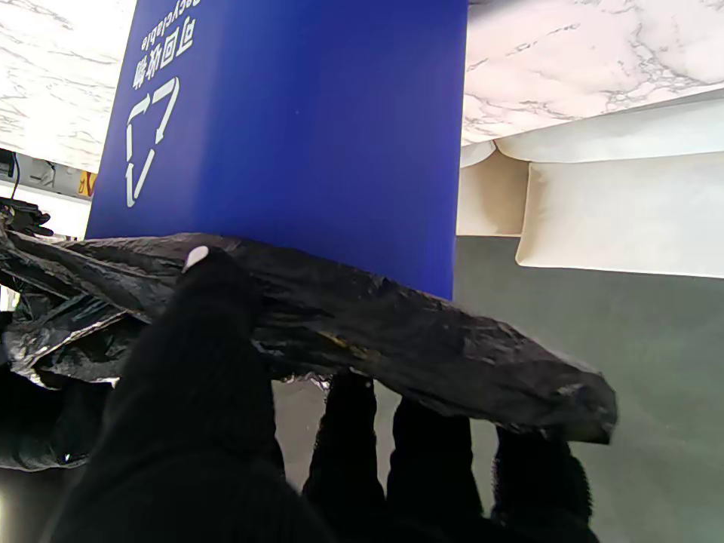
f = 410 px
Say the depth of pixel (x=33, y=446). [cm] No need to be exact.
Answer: 22
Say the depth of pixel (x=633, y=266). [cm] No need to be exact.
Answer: 50
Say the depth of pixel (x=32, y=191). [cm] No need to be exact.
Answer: 122
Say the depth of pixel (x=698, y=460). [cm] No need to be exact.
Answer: 42
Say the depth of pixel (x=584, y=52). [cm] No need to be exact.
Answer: 34
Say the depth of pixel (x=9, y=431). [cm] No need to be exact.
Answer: 22
